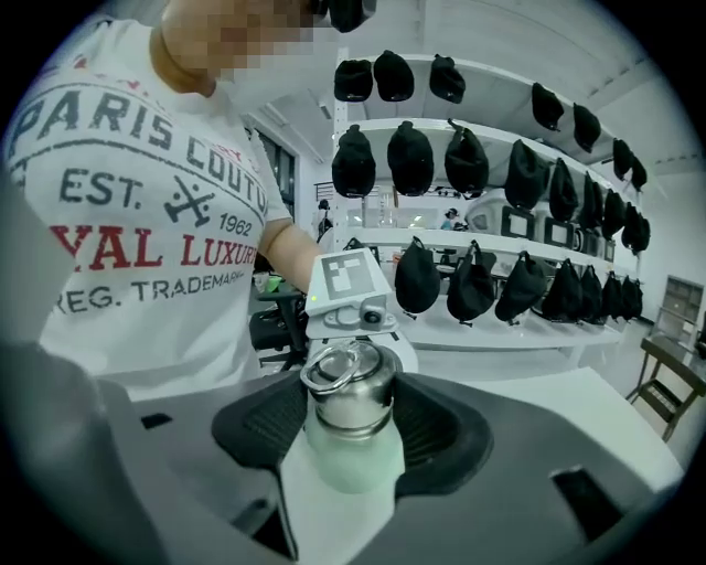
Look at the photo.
Estimate the distance that separates the silver lid @ [351, 385] and the spot at [400, 385]. Tell me briefly.
That's roughly 2.9 centimeters.
I'd like the distance from the camera to the silver lid @ [351, 385]. Tell me briefly.
It's about 7.7 centimeters away.
what is distance between the spot at [346, 145] and the spot at [392, 191]
Tell me briefly.
My estimate is 21.5 centimeters.
Give the depth of the spot at [346, 145] relative to the camera. Tell me briefly.
40.3 centimeters from the camera.
